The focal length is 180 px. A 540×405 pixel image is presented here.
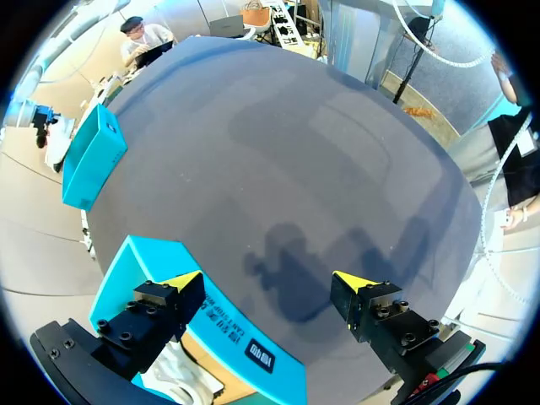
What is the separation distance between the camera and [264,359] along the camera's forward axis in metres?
0.198

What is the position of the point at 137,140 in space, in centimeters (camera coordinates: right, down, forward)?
(-43.3, -21.8, 44.1)

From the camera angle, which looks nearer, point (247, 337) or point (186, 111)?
point (247, 337)

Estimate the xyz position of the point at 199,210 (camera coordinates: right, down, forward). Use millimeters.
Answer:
(-142, 8, 348)

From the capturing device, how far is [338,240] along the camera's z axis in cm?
30.0

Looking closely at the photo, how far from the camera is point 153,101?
483 millimetres

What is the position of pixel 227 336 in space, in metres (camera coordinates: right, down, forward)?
(-0.058, 0.183, 0.199)

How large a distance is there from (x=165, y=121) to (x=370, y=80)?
94.5 cm

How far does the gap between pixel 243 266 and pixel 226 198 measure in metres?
0.134

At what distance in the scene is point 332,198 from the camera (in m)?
0.318

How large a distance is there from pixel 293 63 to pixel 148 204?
1.928 ft

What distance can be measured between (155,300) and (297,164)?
328 millimetres

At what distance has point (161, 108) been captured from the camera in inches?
18.11

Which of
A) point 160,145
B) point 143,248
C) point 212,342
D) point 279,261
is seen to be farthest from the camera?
point 160,145

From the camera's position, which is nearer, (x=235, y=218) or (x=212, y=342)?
(x=212, y=342)

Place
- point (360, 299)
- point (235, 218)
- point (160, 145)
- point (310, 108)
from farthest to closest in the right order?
point (160, 145) → point (310, 108) → point (235, 218) → point (360, 299)

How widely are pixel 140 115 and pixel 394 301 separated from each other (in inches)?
31.09

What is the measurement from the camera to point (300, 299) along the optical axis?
0.930 ft

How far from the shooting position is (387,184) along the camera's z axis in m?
0.309

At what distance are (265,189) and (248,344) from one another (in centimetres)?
27.6

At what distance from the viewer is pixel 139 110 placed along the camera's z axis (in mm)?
488

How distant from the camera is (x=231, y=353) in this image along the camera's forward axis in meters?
0.169

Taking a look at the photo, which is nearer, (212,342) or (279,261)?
(212,342)
